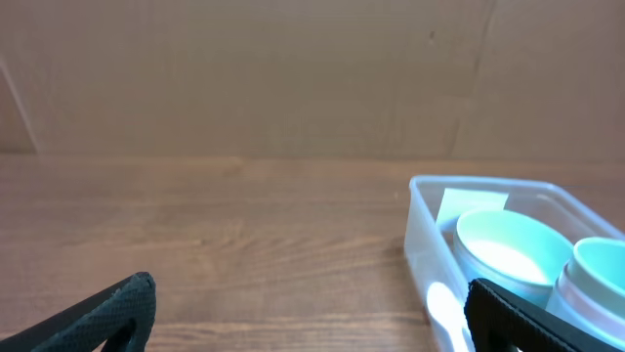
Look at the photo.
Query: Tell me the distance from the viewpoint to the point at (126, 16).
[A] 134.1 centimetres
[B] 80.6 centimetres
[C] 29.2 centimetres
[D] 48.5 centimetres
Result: D
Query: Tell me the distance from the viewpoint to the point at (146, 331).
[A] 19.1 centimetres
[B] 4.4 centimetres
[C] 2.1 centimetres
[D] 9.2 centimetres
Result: D
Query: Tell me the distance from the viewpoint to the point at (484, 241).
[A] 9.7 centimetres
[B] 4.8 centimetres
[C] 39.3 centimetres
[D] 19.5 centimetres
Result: C
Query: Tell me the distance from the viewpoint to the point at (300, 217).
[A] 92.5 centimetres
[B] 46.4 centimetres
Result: B
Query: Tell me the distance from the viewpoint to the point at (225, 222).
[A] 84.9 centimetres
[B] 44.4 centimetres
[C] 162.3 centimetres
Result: B
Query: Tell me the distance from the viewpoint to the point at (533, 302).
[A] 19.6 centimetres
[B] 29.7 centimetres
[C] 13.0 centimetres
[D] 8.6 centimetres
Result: B
